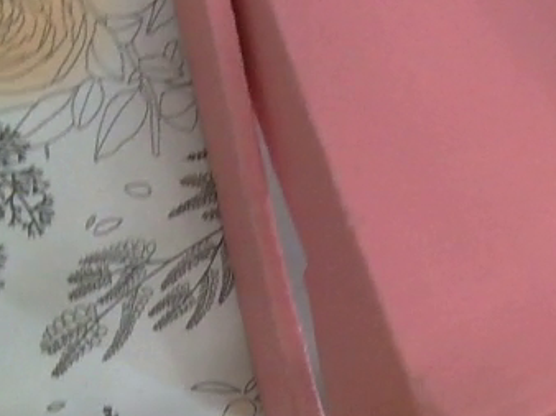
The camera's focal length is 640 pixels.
**The box at <550, 157> closer than 20 cm to the lens?**
Yes.

**Compute the depth of the surface at <211, 9> in camera coordinates. (in centimetres) No need to be exact. Reply in plain English.**
From where the picture was taken, the surface at <211, 9> is about 13 cm away.

**How far is the surface at <211, 175> from me, looking through this camera? (in centimetres) No need to be exact. Reply in plain English.**
Relative to the camera, the surface at <211, 175> sits at a depth of 15 cm.

